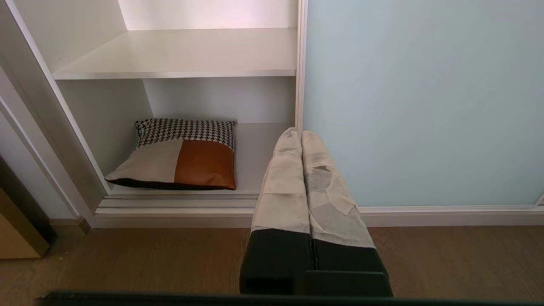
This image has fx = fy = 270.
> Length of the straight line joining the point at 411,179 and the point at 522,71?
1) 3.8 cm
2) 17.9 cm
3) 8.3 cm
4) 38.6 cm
4
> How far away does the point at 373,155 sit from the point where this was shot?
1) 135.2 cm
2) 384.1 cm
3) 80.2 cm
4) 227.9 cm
3
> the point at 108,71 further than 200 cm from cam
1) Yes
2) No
2
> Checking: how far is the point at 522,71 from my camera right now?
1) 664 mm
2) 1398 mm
1
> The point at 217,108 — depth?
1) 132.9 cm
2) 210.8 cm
1
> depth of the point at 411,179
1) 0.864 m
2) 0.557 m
1
